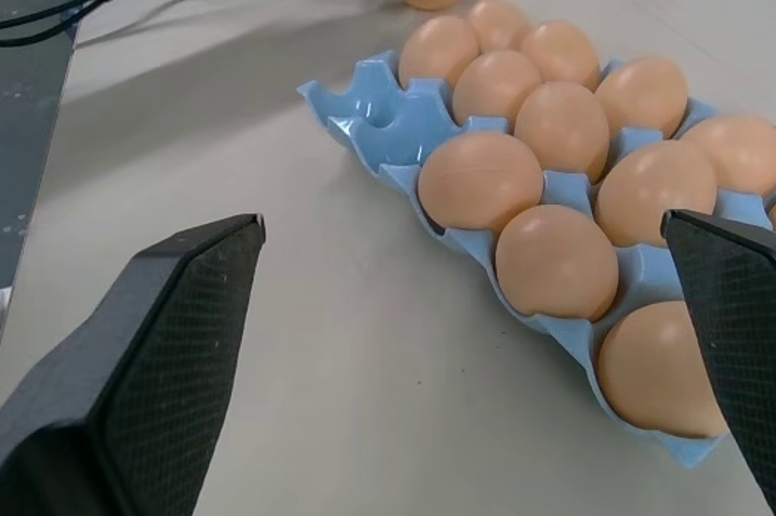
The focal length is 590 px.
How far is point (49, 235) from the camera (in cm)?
27.6
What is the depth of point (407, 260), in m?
0.257
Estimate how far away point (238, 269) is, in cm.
9.0
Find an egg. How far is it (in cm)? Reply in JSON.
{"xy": [650, 369], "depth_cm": 17.1}
